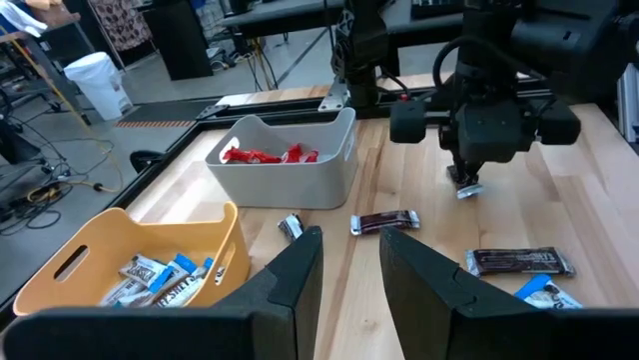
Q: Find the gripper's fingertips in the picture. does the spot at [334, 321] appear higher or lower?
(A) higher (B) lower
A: (B) lower
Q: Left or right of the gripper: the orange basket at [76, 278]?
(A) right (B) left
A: (B) left
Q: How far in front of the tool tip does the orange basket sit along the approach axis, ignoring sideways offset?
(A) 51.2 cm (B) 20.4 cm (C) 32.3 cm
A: (B) 20.4 cm
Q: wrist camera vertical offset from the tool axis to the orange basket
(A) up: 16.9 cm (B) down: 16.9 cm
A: (B) down: 16.9 cm
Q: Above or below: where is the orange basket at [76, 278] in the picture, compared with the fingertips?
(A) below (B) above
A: (A) below
